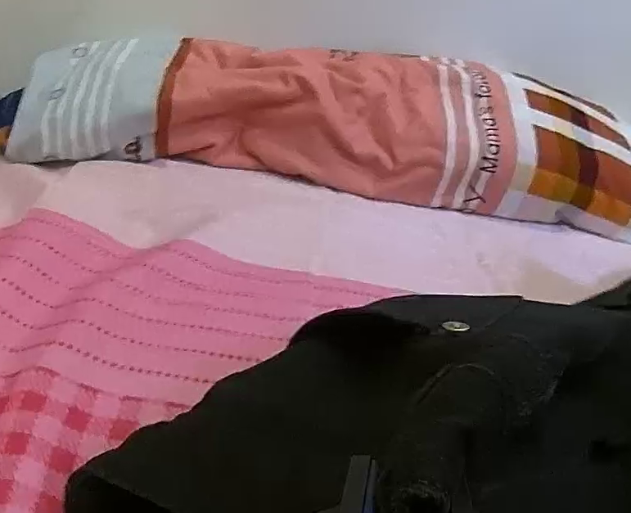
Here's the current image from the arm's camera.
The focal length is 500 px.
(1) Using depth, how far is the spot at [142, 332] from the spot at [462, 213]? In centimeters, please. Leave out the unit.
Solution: 33.9
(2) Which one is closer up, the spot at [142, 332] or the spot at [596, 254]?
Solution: spot at [142, 332]
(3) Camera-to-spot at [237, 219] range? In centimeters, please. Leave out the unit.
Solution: 39.4
